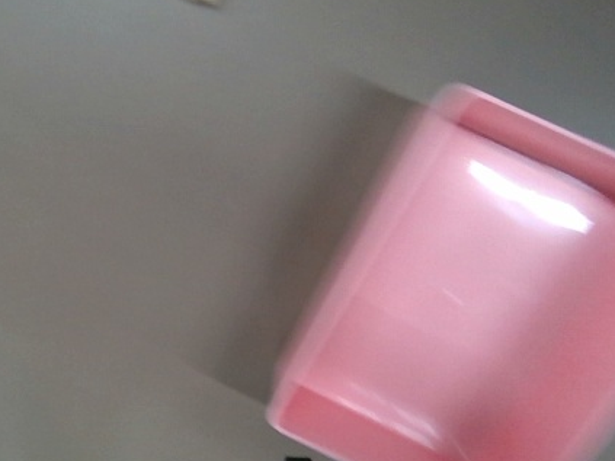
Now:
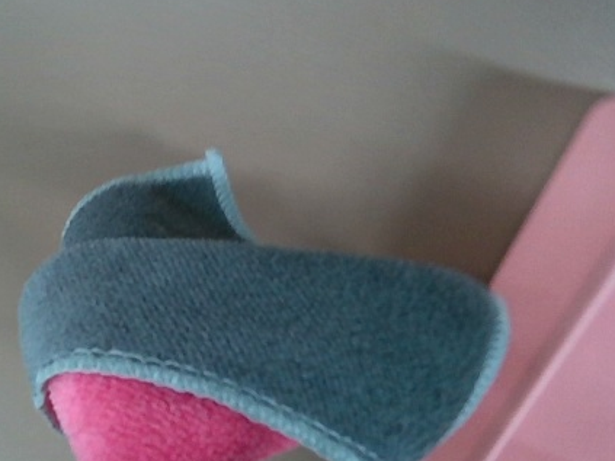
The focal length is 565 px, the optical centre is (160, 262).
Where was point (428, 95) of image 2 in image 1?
[348, 92]
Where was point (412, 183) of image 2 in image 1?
[336, 141]
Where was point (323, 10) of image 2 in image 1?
[298, 39]
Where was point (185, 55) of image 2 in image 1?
[220, 53]
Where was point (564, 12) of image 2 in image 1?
[416, 58]
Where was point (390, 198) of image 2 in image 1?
[324, 148]
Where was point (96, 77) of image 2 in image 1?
[166, 58]
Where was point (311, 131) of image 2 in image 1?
[285, 104]
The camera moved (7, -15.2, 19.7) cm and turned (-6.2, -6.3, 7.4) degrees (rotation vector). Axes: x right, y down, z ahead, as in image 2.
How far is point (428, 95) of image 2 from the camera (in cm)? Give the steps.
In image 1: (348, 92)
Lens distortion: small
Corrected for the turn = (348, 92) rotated by (6.2, 6.3, -7.4) degrees = (400, -16)
Disparity in y = -16 − 95 = -111 px
Pixels from centre = -16 − 262 = -278 px
Depth = (focal length × move down − pixels from centre × move ahead) ÷ disparity = (565 × (-15.2) − (-278) × 19.7) ÷ (-111) = (-8588 − (-5476.6)) ÷ (-111) = -3111.4 ÷ (-111) = 28.0 cm
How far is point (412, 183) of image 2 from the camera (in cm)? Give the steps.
In image 1: (336, 141)
Lens distortion: small
Corrected for the turn = (336, 141) rotated by (6.2, 6.3, -7.4) degrees = (391, 41)
Disparity in y = 41 − 183 = -142 px
Pixels from centre = 41 − 262 = -221 px
Depth = (focal length × move down − pixels from centre × move ahead) ÷ disparity = (565 × (-15.2) − (-221) × 19.7) ÷ (-142) = (-8588 − (-4353.7)) ÷ (-142) = -4234.3 ÷ (-142) = 29.8 cm
